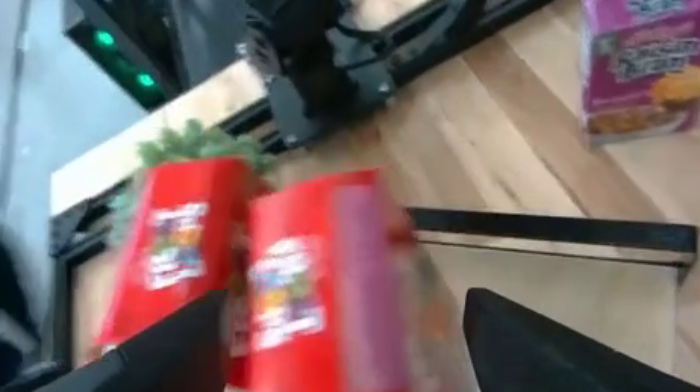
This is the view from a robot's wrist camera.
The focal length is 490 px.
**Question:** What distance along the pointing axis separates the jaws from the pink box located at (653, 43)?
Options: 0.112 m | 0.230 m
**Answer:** 0.230 m

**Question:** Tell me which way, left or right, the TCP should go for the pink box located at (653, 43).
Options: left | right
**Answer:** right

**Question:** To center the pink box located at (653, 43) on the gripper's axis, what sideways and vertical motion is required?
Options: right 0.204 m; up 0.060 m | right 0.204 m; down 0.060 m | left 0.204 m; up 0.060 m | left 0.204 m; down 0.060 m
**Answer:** right 0.204 m; up 0.060 m

